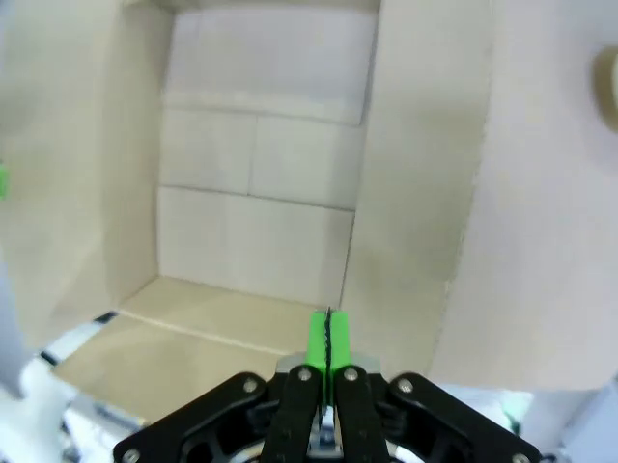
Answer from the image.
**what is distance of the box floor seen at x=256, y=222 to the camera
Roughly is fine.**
It's about 40 cm away.

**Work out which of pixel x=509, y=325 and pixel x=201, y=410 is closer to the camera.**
Pixel x=201, y=410.

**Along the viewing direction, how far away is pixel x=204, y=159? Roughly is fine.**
Around 39 cm.

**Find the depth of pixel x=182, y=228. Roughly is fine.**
42 cm.

